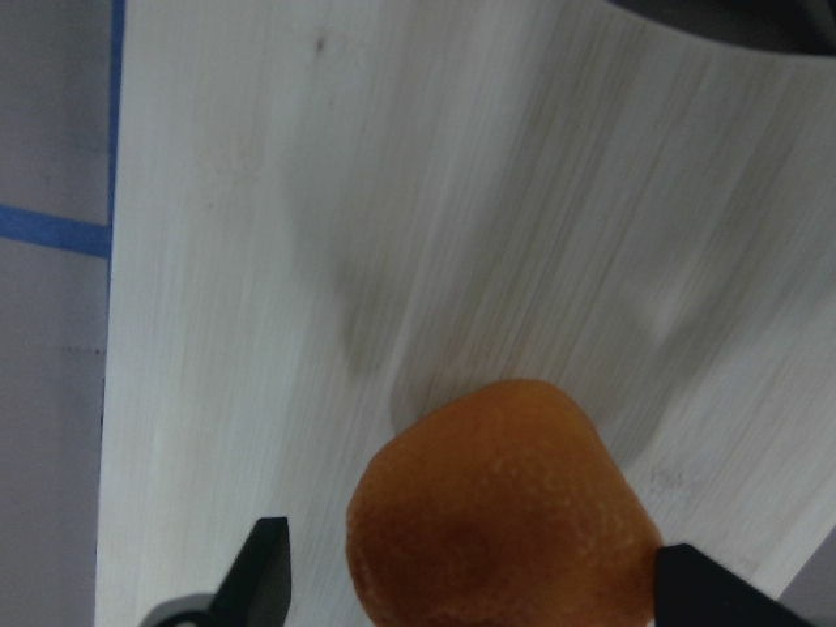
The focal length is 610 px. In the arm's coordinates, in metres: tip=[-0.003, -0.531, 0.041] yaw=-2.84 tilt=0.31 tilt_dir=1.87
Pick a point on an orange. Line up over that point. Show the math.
Orange: pixel (503, 510)
Where the gripper would land: (461, 455)
Gap right in the image ≈ 0.006 m
Gap up in the image ≈ 0.023 m (as if seen from straight overhead; perspective puts the point's pixel below the landing spot)
Image right, in the arm's axes = (cos(yaw), sin(yaw)) = (cos(-2.84), sin(-2.84)) = (-0.955, -0.297)
Image up, in the arm's axes = (-sin(yaw), cos(yaw)) = (0.297, -0.955)
Move = gap right × image right + gap up × image up = 0.006 × (-0.955, -0.297) + 0.023 × (0.297, -0.955) = (0.001, -0.024) m
Target = tip + move = (-0.003, -0.531) + (0.001, -0.024) = (-0.002, -0.555) m
Distance to move = √(0.001² + (-0.024)²) = 0.024 m
Lined up before the move (within 0.02 m)? 0.024 ≥ 0.02, so no
